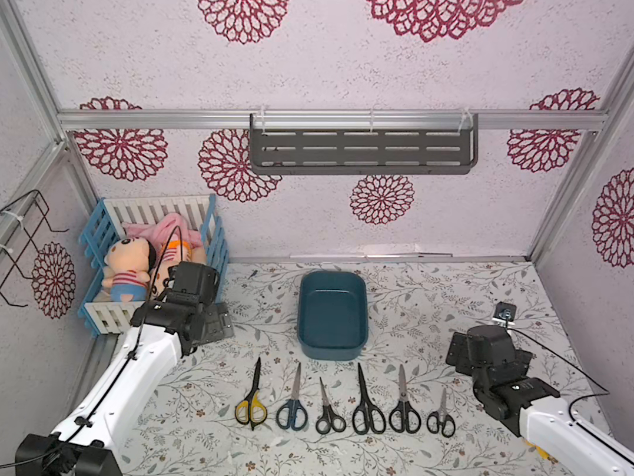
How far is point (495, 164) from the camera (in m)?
1.09
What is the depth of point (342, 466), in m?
0.88
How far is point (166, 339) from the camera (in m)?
0.56
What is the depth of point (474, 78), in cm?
91.9
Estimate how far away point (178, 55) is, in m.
0.87
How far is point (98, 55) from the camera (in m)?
0.87
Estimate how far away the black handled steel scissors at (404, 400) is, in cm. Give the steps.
Endpoints: (404, 370), (404, 430)
Physical size ≈ 13.8 cm
Apparent size = 430 − 370 = 60 px
Focal length ≈ 440 px
Depth = focal length × physical size / apparent size = 440 × 13.8 / 60 = 101.2 cm
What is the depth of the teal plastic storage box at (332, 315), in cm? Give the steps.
Endpoints: (297, 315), (367, 315)
Physical size ≈ 17.6 cm
Apparent size = 367 − 297 = 70 px
Depth = focal length × physical size / apparent size = 440 × 17.6 / 70 = 110.6 cm
